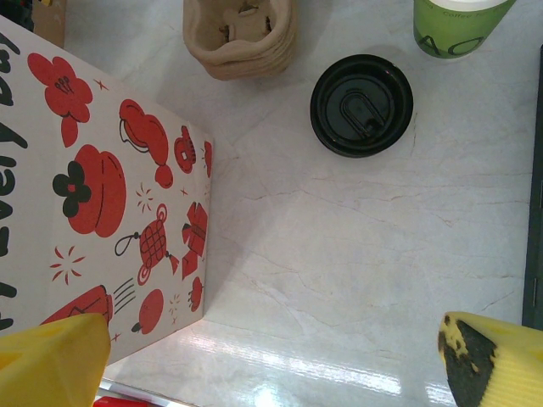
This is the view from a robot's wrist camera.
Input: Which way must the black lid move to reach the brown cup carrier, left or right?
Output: left
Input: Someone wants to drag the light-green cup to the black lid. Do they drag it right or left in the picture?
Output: left
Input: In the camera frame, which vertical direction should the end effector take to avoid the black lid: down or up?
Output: down
